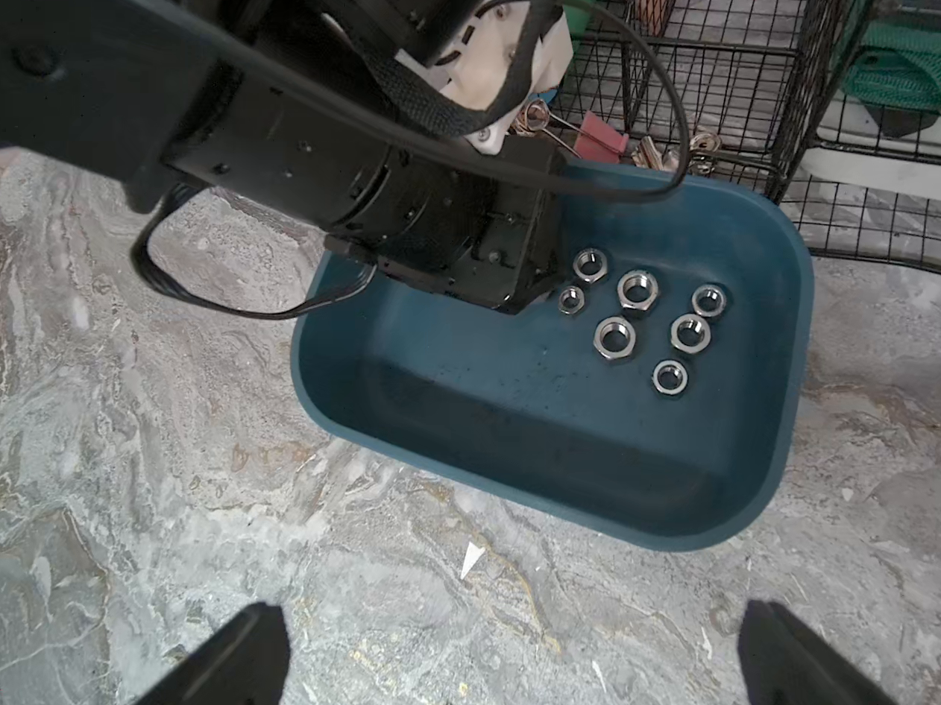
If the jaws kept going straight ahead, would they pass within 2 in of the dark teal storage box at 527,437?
nope
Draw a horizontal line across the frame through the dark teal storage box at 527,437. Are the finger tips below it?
yep
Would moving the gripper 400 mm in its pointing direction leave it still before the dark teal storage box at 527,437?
nope
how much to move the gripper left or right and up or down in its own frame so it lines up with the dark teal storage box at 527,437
right 0.1 in, then down 3.5 in
